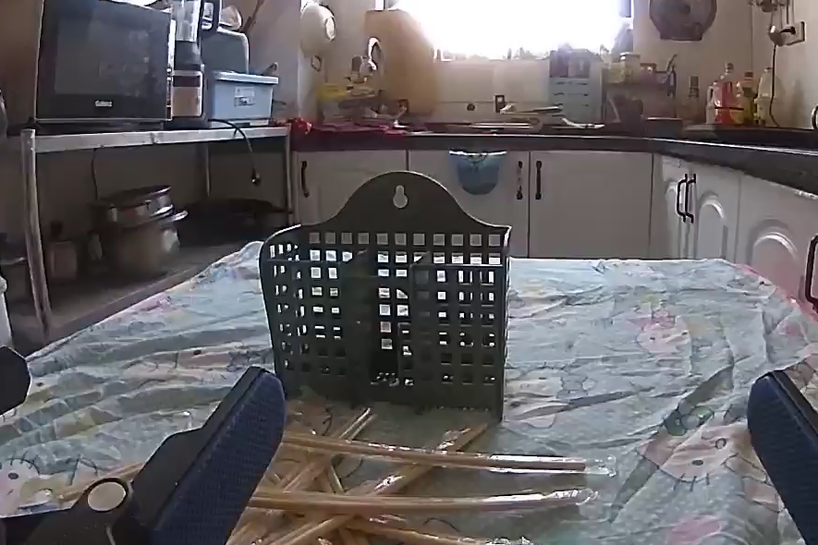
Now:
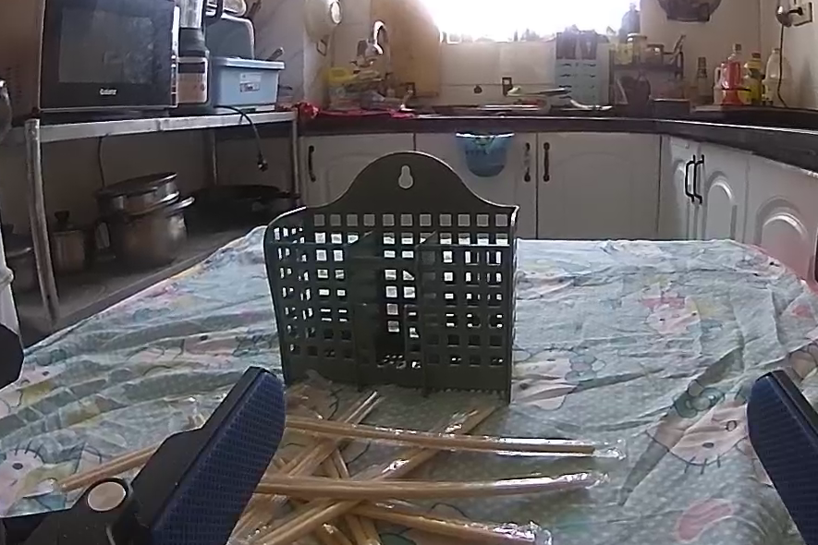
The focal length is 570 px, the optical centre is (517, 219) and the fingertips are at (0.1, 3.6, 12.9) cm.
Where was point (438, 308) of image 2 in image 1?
[431, 327]
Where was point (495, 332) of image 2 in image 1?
[488, 350]
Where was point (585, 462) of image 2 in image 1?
[576, 480]
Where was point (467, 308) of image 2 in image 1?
[460, 327]
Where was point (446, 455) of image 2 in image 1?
[439, 472]
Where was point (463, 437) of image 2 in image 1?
[456, 454]
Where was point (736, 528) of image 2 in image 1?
[724, 544]
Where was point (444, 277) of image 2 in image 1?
[437, 296]
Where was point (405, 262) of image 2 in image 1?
[398, 281]
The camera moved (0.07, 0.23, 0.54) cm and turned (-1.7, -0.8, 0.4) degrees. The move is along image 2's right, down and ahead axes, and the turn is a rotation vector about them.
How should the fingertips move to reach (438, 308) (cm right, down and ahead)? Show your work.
Match in image 1: (431, 327)
Lens distortion: small
Corrected for the turn = (431, 327) rotated by (1.7, 0.8, -0.4) degrees = (440, 310)
Parallax in x = 440 - 438 = 2 px, too small to triangulate
Depth ≈ 37.4 cm
Right of the camera ≈ -5.3 cm
Down from the camera ≈ 6.0 cm
Offset = (right, down, depth) - fingertips = (-5.3, 6.0, 37.4) - (0.1, 3.6, 12.9) = (-5.4, 2.4, 24.5) cm
Between the fingers? no
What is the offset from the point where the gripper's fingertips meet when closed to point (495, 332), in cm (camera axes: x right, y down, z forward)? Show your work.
Match in image 1: (488, 350)
Lens distortion: small
Corrected for the turn = (488, 350) rotated by (1.7, 0.8, -0.4) degrees = (497, 332)
Parallax in x = 497 - 495 = 2 px, too small to triangulate
Depth ≈ 37.5 cm
Right of the camera = (x - centre x) × depth / focal length = (495 - 517) × 37.5 / 570 = -1.4 cm
Down from the camera = (y - centre y) × depth / focal length = (332 - 219) × 37.5 / 570 = 7.4 cm
Offset = (right, down, depth) - fingertips = (-1.4, 7.4, 37.5) - (0.1, 3.6, 12.9) = (-1.5, 3.8, 24.6) cm
Between the fingers? no
